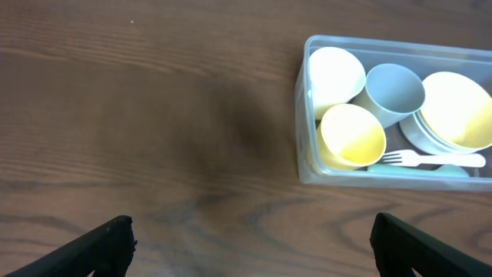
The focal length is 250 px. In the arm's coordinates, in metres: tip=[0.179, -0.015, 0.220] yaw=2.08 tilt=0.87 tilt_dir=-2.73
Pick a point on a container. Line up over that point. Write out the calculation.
Container: at (427, 60)
Spot straight below the gripper: (225, 240)
Error right in the picture ≈ 0.270 m
Error up in the picture ≈ 0.236 m
Picture right, in the arm's axes = (cos(yaw), sin(yaw)) = (cos(2.08), sin(2.08)) = (-0.487, 0.873)
Picture up, in the arm's axes = (-sin(yaw), cos(yaw)) = (-0.873, -0.487)
Move = error right × picture right + error up × picture up = 0.270 × (-0.487, 0.873) + 0.236 × (-0.873, -0.487) = (-0.338, 0.121) m
New position = tip + move = (0.179, -0.015) + (-0.338, 0.121) = (-0.159, 0.106) m
Length of the move = √((-0.338)² + 0.121²) = 0.359 m
Lined up already (within 0.02 m)? 0.359 ≥ 0.02, so no
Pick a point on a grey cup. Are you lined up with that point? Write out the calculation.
Grey cup: at (392, 96)
Spot straight below the gripper: (225, 240)
Error right in the picture ≈ 0.222 m
Error up in the picture ≈ 0.188 m
Picture right, in the arm's axes = (cos(yaw), sin(yaw)) = (cos(2.08), sin(2.08)) = (-0.487, 0.873)
Picture up, in the arm's axes = (-sin(yaw), cos(yaw)) = (-0.873, -0.487)
Move = error right × picture right + error up × picture up = 0.222 × (-0.487, 0.873) + 0.188 × (-0.873, -0.487) = (-0.272, 0.102) m
New position = tip + move = (0.179, -0.015) + (-0.272, 0.102) = (-0.093, 0.087) m
Length of the move = √((-0.272)² + 0.102²) = 0.290 m
Lined up (within 0.02 m)? 0.290 ≥ 0.02, so no
